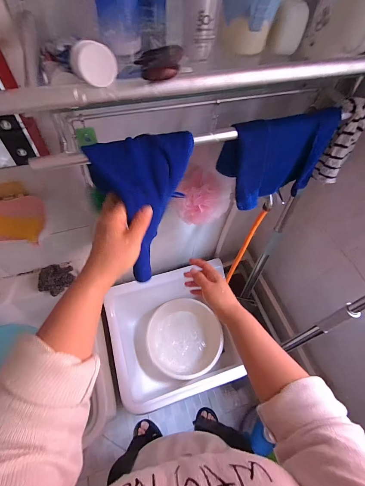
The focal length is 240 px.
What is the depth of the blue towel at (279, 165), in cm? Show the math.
Edges: (216, 165), (328, 146)
Physical size ≈ 21.7 cm
Apparent size = √((328 − 216)² + (165 − 146)²) = 114 px
Depth = focal length × physical size ÷ apparent size = 240 × 21.7 ÷ 114 = 45.7 cm
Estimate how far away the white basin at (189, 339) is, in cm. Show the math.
Edges: (184, 298), (184, 380)
Physical size ≈ 36.2 cm
Apparent size = 380 − 298 = 82 px
Depth = focal length × physical size ÷ apparent size = 240 × 36.2 ÷ 82 = 106.0 cm
